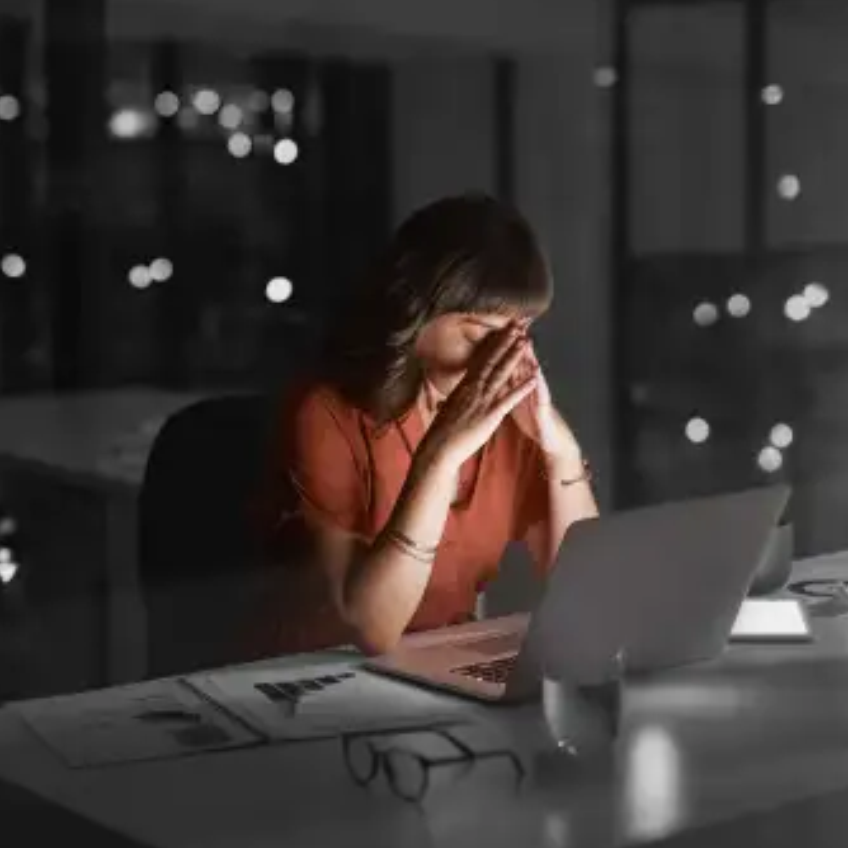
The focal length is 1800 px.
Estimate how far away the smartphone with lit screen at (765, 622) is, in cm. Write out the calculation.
Endpoints: (729, 633), (812, 633)
True size ≈ 8.4 cm
Size in pixels = 812 - 729 = 83 px
Depth = focal length * true size / size in pixels = 1800 * 8.4 / 83 = 182.2 cm
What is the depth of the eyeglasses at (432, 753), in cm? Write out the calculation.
Endpoints: (346, 770), (523, 759)
True size ≈ 13.3 cm
Size in pixels = sqrt((523 - 346)^2 + (770 - 759)^2) = 177 px
Depth = focal length * true size / size in pixels = 1800 * 13.3 / 177 = 135.3 cm
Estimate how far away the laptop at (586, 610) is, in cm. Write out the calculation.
Endpoints: (370, 660), (757, 570)
True size ≈ 35.1 cm
Size in pixels = sqrt((757 - 370)^2 + (660 - 570)^2) = 397 px
Depth = focal length * true size / size in pixels = 1800 * 35.1 / 397 = 159.1 cm
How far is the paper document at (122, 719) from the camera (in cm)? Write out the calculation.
Endpoints: (14, 706), (260, 741)
True size ≈ 20.2 cm
Size in pixels = sqrt((260 - 14)^2 + (741 - 706)^2) = 248 px
Depth = focal length * true size / size in pixels = 1800 * 20.2 / 248 = 146.6 cm
